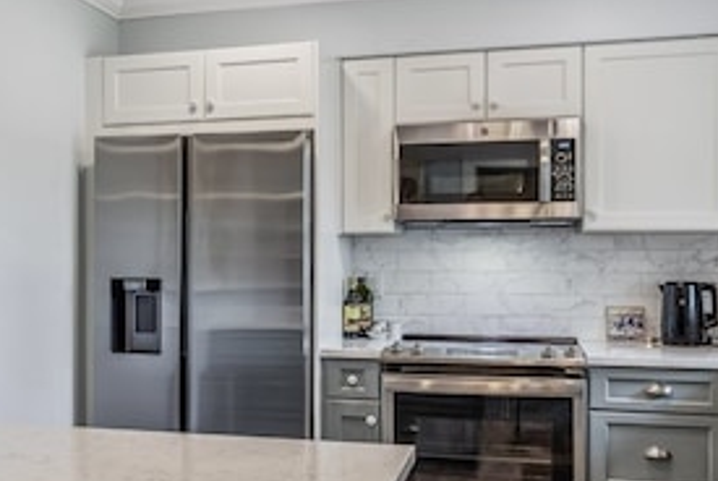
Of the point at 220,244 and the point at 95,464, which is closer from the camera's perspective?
the point at 95,464

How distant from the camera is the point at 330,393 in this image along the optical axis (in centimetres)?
337

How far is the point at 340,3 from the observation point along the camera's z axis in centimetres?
380

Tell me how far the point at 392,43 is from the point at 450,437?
1761 mm

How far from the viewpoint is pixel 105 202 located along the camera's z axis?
3354mm

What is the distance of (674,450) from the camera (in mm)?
3171

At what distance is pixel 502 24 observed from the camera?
367 cm

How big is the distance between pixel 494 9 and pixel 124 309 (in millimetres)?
2080

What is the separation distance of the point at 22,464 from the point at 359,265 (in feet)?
8.81

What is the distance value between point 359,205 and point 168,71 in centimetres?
102

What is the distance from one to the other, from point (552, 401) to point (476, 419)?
296 millimetres

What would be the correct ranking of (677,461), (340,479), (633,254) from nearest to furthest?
(340,479) → (677,461) → (633,254)

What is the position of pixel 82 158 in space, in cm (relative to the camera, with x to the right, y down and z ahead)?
(-126, -37, 358)

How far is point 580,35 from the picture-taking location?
3604 millimetres

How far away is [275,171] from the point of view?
10.7 ft

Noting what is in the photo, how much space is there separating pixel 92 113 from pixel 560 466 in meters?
2.47

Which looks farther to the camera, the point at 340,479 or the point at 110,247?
the point at 110,247

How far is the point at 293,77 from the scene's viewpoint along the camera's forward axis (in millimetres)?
3346

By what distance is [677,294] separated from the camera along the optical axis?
11.8 ft

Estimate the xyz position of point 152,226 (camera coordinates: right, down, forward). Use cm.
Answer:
(-86, -6, 331)

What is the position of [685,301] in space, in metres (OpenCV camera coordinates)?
(1.36, 0.26, 3.58)

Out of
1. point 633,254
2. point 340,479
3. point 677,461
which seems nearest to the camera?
point 340,479

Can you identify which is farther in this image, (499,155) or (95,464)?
(499,155)
